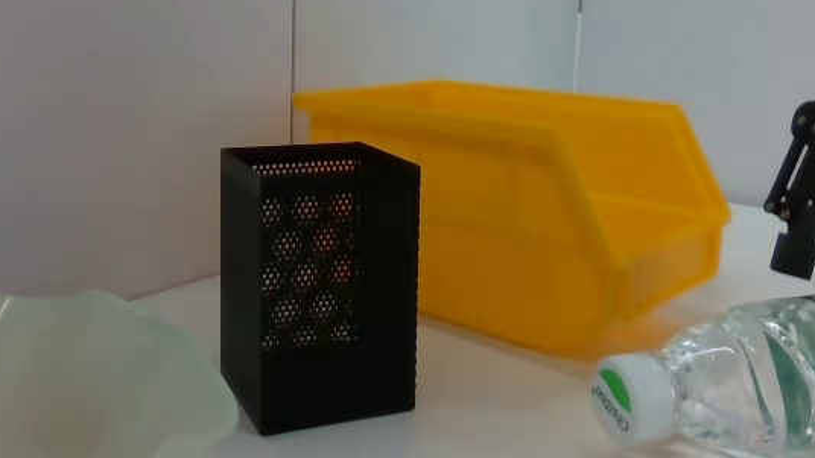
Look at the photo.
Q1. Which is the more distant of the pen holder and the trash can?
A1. The trash can is farther.

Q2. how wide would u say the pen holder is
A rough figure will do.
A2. 9 centimeters, roughly.

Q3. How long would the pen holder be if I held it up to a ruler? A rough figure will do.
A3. close to 13 centimeters

